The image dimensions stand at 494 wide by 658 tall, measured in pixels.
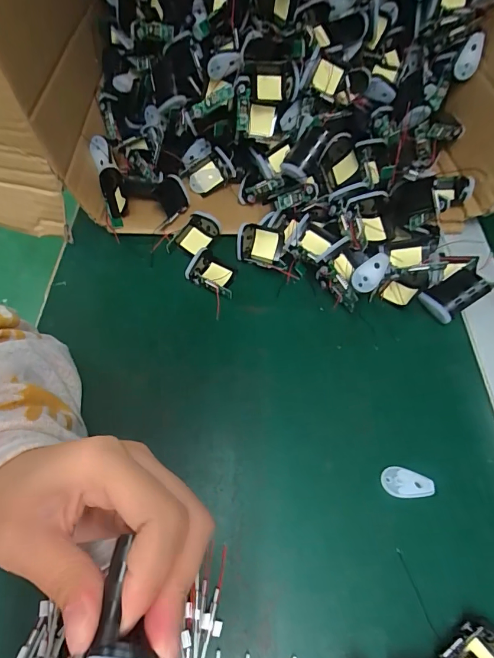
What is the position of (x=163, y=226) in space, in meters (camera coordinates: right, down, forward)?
(-0.096, -0.105, 0.426)

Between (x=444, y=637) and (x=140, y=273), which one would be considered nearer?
(x=444, y=637)

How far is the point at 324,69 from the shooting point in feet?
1.46

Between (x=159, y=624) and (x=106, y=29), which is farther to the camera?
(x=106, y=29)

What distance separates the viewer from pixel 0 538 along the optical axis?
111 mm

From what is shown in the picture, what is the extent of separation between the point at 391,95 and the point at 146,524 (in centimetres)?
52.7

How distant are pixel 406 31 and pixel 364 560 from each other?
1.814 feet

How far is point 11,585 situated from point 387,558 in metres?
0.26

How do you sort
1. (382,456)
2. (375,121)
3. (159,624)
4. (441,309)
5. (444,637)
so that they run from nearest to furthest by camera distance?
(159,624), (444,637), (382,456), (441,309), (375,121)

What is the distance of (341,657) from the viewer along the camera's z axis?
21.1 centimetres

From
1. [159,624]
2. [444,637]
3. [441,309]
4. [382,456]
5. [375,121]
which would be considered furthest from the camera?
[375,121]

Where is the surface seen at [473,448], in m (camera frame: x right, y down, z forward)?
(0.168, 0.098, 0.314)

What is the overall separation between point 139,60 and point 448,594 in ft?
1.92

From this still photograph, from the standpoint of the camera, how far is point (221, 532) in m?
0.25

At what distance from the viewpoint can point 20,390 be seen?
0.20 meters

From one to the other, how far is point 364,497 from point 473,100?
17.88 inches

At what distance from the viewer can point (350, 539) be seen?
25.5 centimetres

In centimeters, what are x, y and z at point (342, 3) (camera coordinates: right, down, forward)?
(8.4, -31.5, 46.5)

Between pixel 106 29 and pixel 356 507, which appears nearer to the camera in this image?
pixel 356 507

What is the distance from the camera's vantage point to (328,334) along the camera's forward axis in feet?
1.21

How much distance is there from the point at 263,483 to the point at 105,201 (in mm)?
340

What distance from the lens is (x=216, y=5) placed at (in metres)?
0.47

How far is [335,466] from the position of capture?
29.0 centimetres
